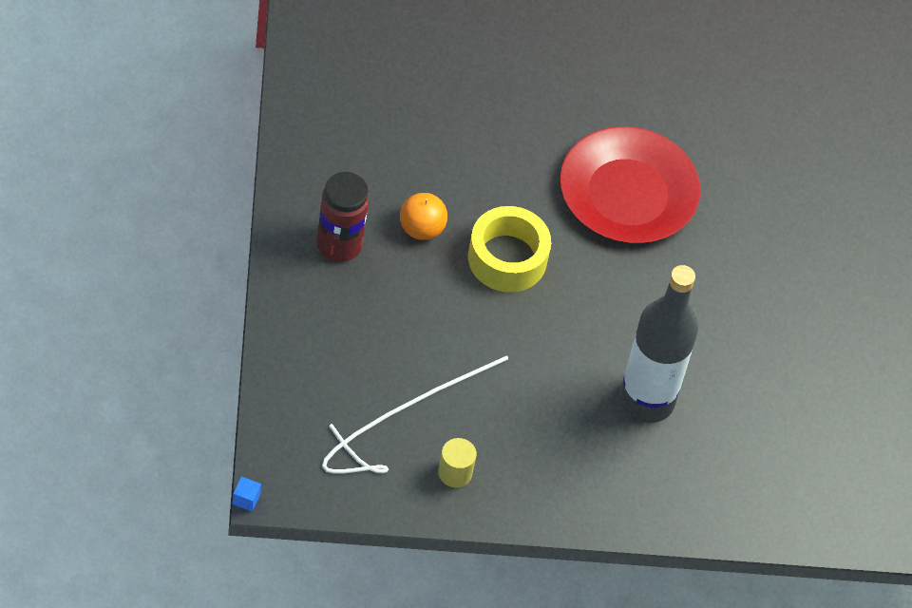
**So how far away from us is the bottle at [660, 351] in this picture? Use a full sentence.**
The distance between the lens and the bottle at [660, 351] is 4.19 meters.

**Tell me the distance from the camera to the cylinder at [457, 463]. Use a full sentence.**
The depth at the cylinder at [457, 463] is 4.21 meters.

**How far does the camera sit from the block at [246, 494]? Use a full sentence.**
The block at [246, 494] appears at a camera distance of 4.18 meters.

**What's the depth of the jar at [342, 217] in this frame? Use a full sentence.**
The distance between the lens and the jar at [342, 217] is 4.33 meters.

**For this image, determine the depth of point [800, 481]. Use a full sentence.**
The distance from the camera to point [800, 481] is 4.31 meters.

